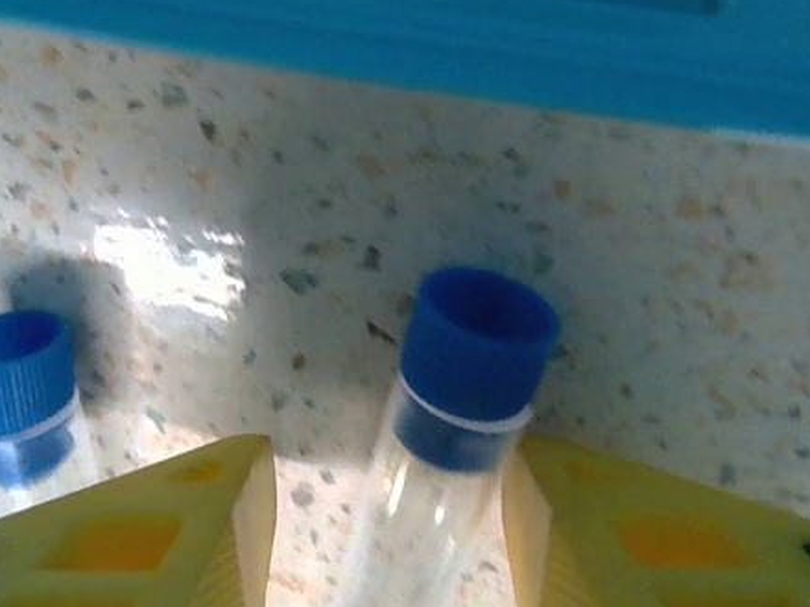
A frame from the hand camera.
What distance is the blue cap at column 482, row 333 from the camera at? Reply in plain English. Depth: 0.08 m.
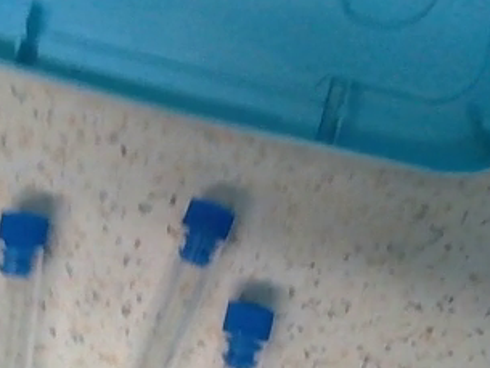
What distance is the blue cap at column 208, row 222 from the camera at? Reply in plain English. Depth: 0.20 m.
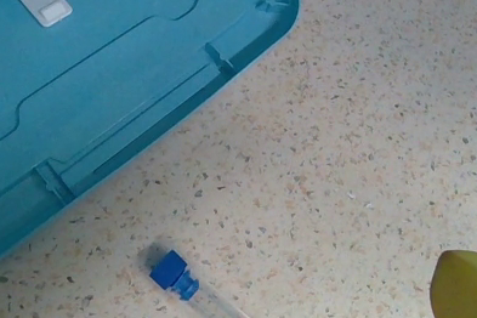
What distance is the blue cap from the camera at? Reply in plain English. Depth: 0.21 m.
